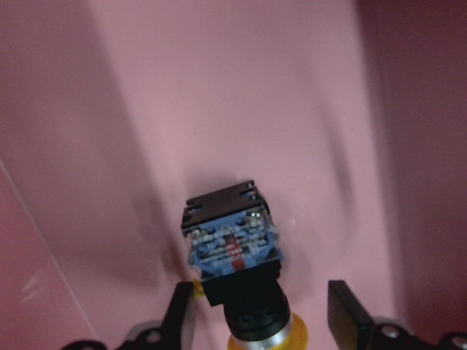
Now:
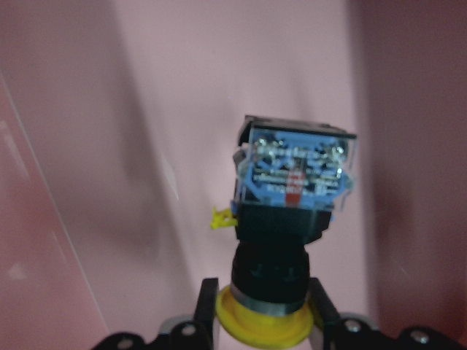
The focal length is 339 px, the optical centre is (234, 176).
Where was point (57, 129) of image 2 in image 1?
[66, 203]
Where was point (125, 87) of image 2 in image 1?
[136, 155]
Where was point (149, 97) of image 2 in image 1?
[162, 163]
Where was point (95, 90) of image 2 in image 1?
[104, 161]
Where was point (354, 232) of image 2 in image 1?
[383, 278]
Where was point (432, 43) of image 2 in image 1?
[457, 85]
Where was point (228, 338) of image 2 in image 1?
out of view
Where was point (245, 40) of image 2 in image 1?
[261, 98]
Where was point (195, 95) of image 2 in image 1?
[211, 157]
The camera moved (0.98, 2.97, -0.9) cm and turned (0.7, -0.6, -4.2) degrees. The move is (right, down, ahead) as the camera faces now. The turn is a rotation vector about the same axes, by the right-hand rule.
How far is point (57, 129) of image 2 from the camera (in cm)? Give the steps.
In image 1: (66, 203)
Lens distortion: small
Corrected for the turn = (66, 203) rotated by (-0.7, 0.6, 4.2) degrees = (69, 195)
Shift in y = 195 - 129 = 66 px
Pixels from centre = 195 - 176 = 19 px
Depth = (focal length * move down - pixels from centre * move ahead) / shift = (339 * 2.97 - 19 * (-0.9)) / 66 = (1006.83 - (-17.1)) / 66 = 1023.93 / 66 = 15.5 cm
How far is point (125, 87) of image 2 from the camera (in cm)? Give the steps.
In image 1: (136, 155)
Lens distortion: small
Corrected for the turn = (136, 155) rotated by (-0.7, 0.6, 4.2) degrees = (142, 152)
Shift in y = 152 - 87 = 65 px
Pixels from centre = 152 - 176 = -24 px
Depth = (focal length * move down - pixels from centre * move ahead) / shift = (339 * 2.97 - (-24) * (-0.9)) / 65 = (1006.83 - 21.6) / 65 = 985.23 / 65 = 15.2 cm
